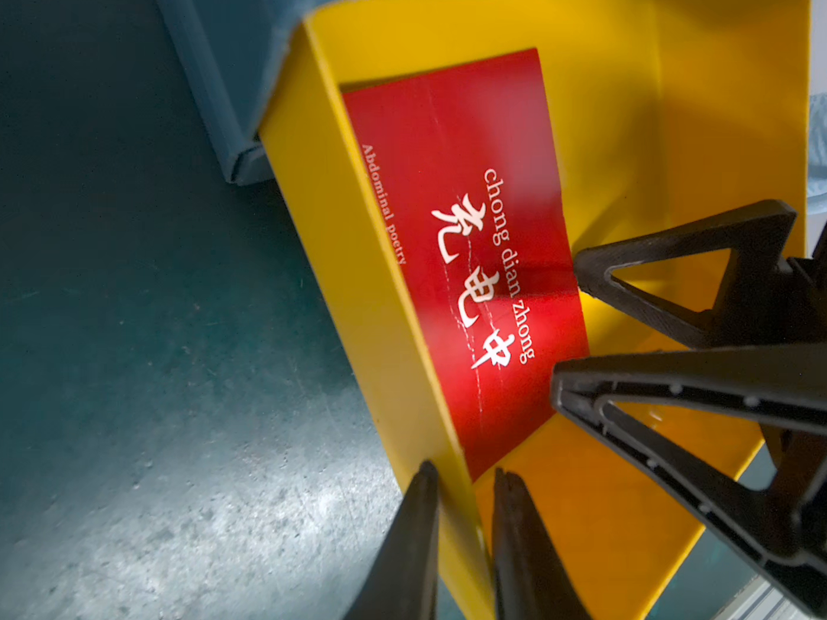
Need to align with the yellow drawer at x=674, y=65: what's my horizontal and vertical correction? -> right by 96 mm, up by 86 mm
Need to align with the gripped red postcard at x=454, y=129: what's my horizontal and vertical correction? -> left by 6 mm, up by 69 mm
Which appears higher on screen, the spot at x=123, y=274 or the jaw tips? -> the spot at x=123, y=274
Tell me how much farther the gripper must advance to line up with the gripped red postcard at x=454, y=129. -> 73 mm
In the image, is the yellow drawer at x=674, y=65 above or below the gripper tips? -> above
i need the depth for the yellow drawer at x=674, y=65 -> 188 mm
